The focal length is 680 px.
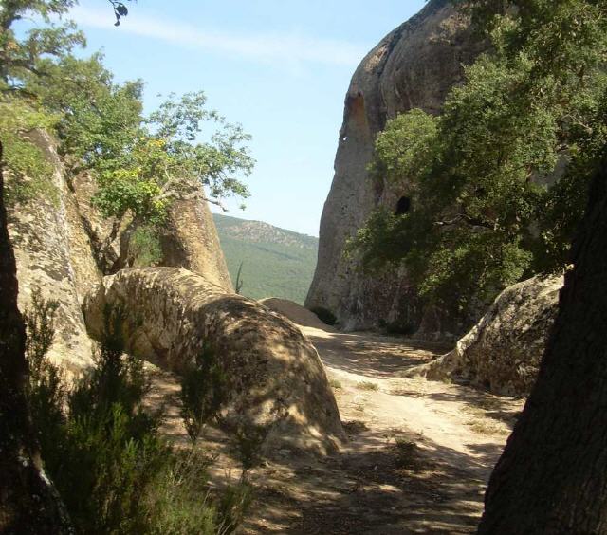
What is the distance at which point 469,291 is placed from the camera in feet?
57.2

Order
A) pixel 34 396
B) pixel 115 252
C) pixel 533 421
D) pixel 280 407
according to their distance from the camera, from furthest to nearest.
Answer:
pixel 115 252
pixel 280 407
pixel 34 396
pixel 533 421

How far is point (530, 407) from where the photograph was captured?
2.88 meters

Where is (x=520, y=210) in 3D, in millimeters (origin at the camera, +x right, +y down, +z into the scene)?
(4591, -1216, 14438)

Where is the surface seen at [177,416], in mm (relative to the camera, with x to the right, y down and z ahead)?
(-1182, 1405, 6410)

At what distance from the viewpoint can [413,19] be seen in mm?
33062

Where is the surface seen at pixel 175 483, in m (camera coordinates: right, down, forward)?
(-0.65, 1.10, 3.49)

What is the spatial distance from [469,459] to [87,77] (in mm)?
28859

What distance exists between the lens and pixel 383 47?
34906mm

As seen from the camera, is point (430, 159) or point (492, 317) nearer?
point (492, 317)

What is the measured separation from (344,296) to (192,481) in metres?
33.7

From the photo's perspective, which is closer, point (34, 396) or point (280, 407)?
point (34, 396)

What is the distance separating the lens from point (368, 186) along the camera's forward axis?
36875 millimetres

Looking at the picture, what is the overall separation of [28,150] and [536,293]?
8.11 m

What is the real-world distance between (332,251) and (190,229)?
20421mm

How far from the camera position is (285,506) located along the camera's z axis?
4.83 m

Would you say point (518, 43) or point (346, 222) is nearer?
point (518, 43)

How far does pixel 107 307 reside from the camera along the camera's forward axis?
14.6ft

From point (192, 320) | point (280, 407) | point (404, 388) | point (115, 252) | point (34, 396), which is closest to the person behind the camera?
point (34, 396)

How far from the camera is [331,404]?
695 centimetres

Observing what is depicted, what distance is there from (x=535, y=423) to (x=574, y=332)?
0.41m

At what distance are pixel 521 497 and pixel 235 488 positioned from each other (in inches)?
74.3

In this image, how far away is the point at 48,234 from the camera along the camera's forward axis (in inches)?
352
